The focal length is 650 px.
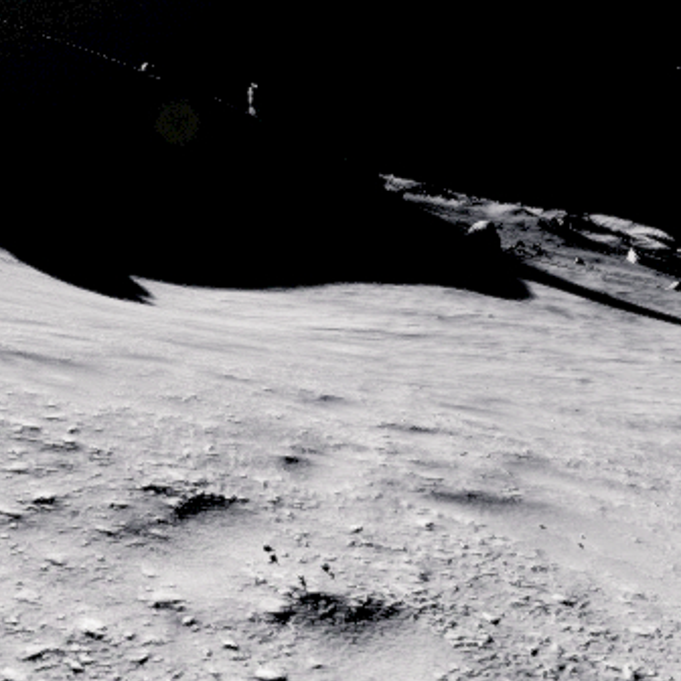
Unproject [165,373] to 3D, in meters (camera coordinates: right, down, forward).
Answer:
(-1.85, 0.33, 6.67)

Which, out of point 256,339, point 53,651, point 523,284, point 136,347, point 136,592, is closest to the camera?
point 53,651

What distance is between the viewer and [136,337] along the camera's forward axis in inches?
369

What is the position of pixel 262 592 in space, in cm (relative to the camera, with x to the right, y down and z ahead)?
(-37, 108, 301)

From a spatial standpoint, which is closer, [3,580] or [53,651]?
[53,651]

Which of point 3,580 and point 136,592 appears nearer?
point 3,580

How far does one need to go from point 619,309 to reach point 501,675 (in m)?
61.3

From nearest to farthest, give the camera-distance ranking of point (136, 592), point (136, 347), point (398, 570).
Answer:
1. point (136, 592)
2. point (398, 570)
3. point (136, 347)

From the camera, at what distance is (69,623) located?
2.39 m

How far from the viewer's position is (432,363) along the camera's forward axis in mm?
16048

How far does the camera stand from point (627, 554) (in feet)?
15.9

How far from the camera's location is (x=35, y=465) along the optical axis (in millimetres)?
3569

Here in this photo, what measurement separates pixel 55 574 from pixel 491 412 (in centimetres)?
748

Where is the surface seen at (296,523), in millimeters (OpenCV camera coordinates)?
(-280, 1011, 3879)

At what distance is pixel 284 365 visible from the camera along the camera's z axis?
9.92 metres

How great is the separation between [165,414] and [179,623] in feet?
9.19

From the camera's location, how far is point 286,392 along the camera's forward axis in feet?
24.5

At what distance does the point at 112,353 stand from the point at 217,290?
80.6ft

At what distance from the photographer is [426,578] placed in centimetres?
362

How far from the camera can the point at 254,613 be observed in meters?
2.84

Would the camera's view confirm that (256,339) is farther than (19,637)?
Yes

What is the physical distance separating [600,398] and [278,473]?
36.0ft

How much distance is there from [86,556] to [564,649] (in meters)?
2.17
